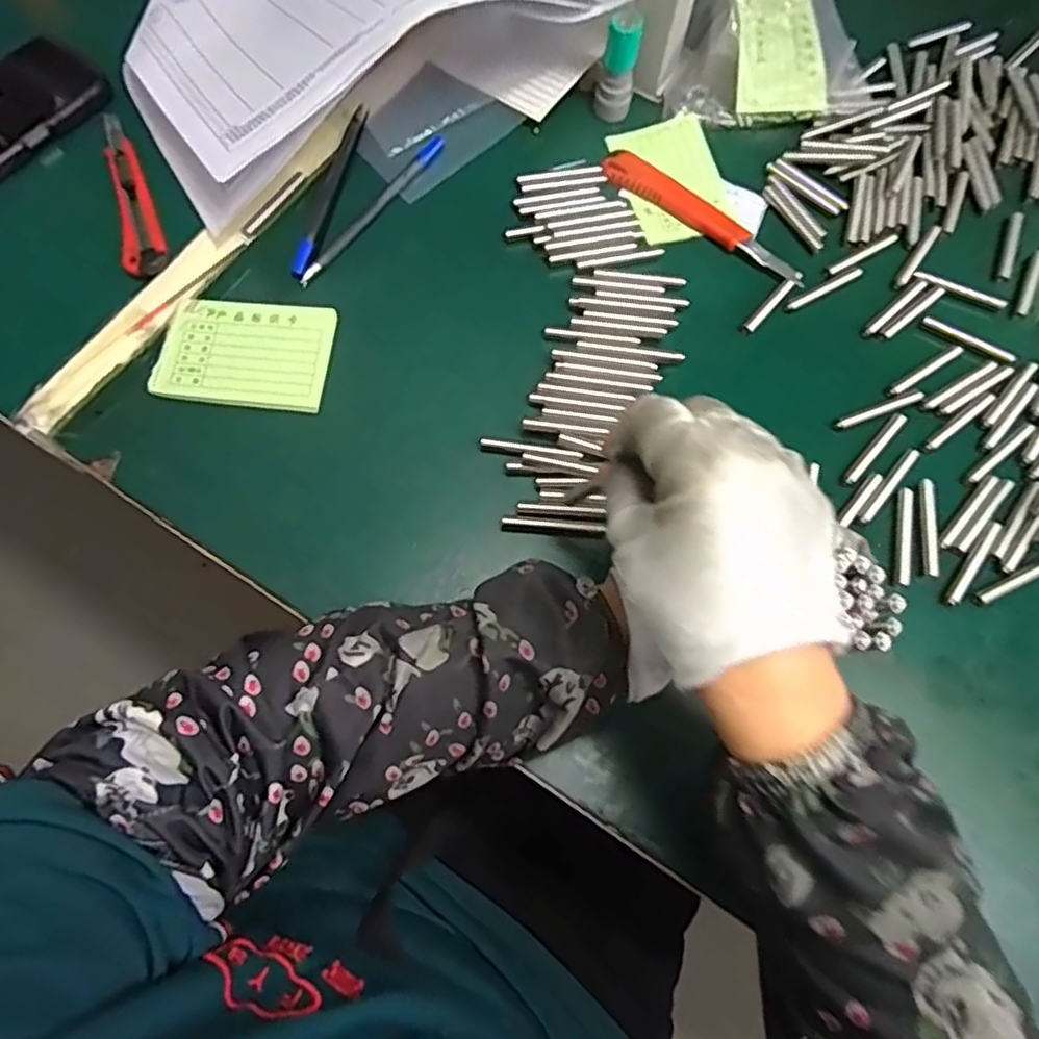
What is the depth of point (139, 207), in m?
0.426
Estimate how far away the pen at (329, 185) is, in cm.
44.3
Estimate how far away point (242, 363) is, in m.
0.393
